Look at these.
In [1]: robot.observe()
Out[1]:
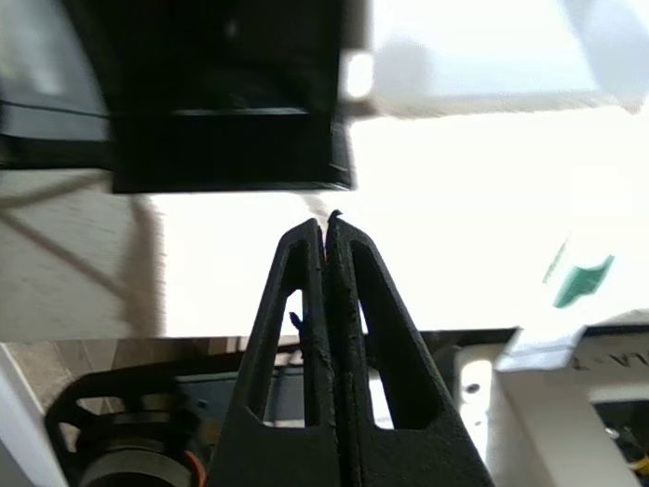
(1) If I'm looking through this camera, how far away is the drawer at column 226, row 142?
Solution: 21.9 cm.
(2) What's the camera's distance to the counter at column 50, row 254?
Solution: 28.9 cm.
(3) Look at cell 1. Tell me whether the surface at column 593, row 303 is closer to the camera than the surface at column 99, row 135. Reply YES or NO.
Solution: NO.
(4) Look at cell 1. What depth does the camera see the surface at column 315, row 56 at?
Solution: 21.9 cm.
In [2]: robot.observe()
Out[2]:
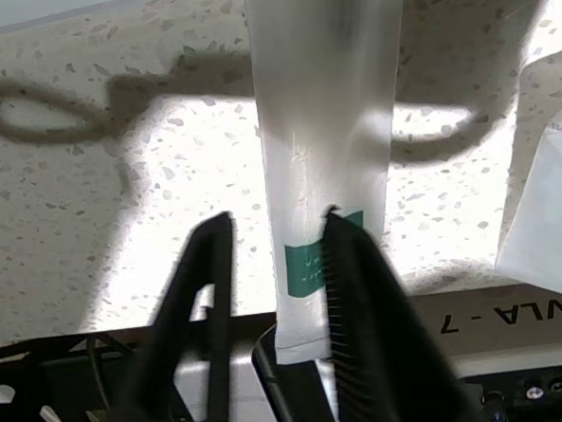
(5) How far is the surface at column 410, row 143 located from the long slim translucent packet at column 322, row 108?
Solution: 4.0 cm.
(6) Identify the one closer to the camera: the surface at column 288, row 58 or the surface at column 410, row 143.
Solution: The surface at column 288, row 58.
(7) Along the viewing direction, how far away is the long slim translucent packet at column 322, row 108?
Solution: 15.4 cm.
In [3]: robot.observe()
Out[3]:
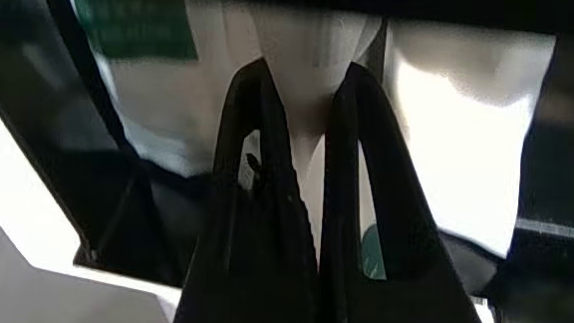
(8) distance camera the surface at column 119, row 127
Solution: 19.5 cm.
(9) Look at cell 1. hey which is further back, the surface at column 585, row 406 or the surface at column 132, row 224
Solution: The surface at column 585, row 406.
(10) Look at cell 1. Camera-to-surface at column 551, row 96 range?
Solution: 25.3 cm.
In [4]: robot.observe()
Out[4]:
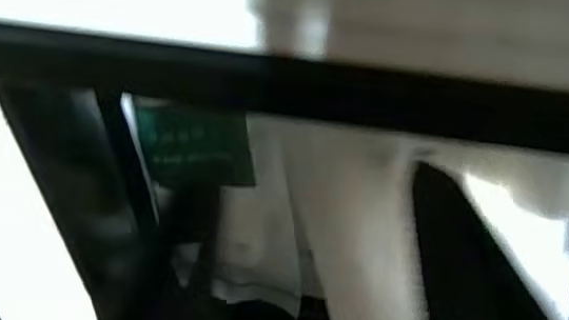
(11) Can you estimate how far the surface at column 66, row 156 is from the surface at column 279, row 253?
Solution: 6.5 cm.
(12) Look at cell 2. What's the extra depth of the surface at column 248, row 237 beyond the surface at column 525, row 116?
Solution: 3.6 cm.
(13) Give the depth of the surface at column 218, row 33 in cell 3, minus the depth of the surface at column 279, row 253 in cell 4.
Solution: -4.1 cm.
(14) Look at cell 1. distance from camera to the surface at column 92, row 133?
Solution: 22.9 cm.
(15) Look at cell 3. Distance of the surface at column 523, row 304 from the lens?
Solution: 19.3 cm.
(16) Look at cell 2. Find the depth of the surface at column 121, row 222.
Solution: 20.6 cm.
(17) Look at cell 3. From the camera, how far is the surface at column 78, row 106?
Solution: 17.9 cm.
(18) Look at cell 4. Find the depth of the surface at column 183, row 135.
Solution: 16.3 cm.
